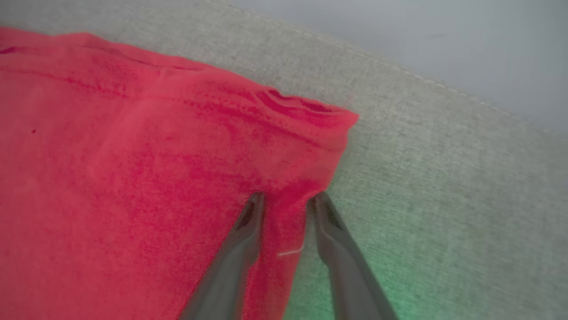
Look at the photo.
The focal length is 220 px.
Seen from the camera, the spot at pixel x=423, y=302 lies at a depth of 100 millimetres.
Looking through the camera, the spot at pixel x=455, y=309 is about 100 millimetres away.
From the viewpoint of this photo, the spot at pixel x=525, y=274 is 102 millimetres away.
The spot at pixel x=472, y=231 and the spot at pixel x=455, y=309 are 38 millimetres apart.
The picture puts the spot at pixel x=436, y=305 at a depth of 100 millimetres.
